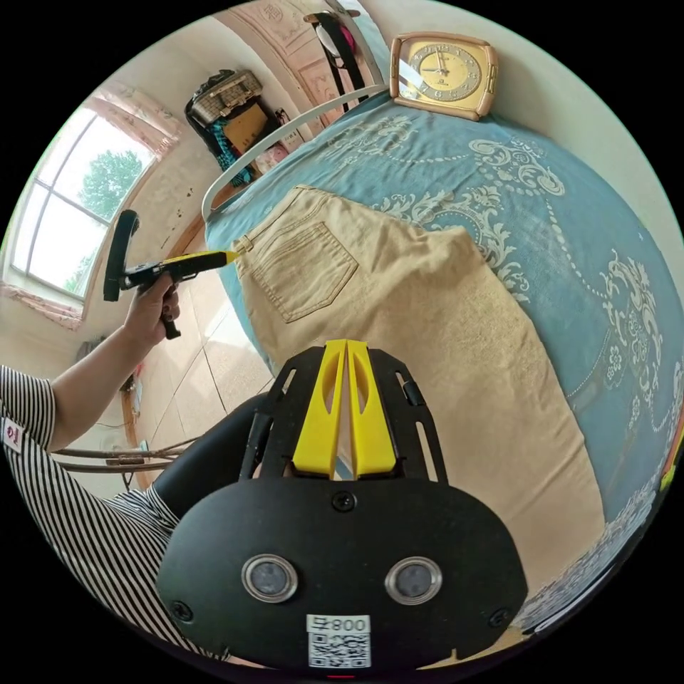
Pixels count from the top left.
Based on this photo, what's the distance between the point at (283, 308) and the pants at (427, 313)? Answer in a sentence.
A string stretched from the point at (283, 308) to the pants at (427, 313) would measure 18.2 centimeters.
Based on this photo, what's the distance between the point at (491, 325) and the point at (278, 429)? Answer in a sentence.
A string stretched from the point at (491, 325) to the point at (278, 429) would measure 21.8 centimeters.
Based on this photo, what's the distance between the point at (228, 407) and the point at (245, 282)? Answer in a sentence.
A string stretched from the point at (228, 407) to the point at (245, 282) would measure 93.3 centimeters.
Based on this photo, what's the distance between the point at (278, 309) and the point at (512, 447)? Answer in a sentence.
A string stretched from the point at (278, 309) to the point at (512, 447) would measure 32.6 centimeters.
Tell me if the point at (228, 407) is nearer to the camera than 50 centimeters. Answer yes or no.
No.
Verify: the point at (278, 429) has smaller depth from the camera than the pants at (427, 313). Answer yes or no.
Yes.
